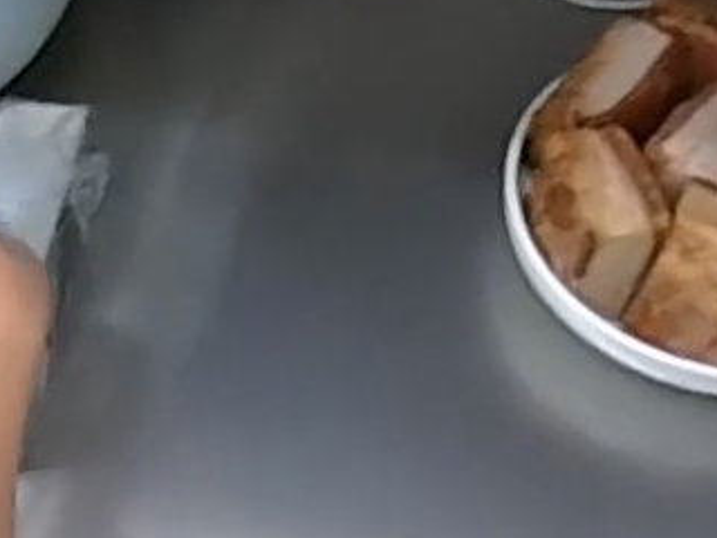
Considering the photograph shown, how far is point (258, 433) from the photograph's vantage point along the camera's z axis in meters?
0.681

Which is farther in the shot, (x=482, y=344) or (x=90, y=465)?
(x=482, y=344)

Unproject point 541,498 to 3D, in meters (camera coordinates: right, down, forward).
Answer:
(0.096, 0.122, 0.678)

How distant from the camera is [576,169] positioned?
61.8 centimetres

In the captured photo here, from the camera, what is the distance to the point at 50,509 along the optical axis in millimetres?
629

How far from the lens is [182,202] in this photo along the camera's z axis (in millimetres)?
715

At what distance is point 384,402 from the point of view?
2.286ft

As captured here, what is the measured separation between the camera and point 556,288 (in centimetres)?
64.7

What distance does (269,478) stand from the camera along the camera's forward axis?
26.56 inches

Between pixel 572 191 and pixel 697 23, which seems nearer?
pixel 572 191

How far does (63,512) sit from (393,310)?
215mm

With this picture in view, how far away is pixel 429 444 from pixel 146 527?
15.9cm

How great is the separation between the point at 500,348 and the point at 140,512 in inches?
8.63

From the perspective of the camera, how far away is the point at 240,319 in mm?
698

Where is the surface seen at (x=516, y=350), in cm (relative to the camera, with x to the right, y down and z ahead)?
(8.7, 4.6, 71.4)

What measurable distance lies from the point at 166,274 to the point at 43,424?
0.109m

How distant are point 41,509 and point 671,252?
0.332m

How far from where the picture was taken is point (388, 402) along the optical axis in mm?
697

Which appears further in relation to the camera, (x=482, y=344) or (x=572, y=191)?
(x=482, y=344)

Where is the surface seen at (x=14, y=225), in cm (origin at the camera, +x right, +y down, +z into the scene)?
(-16.3, -2.1, 58.6)

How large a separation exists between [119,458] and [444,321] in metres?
0.198
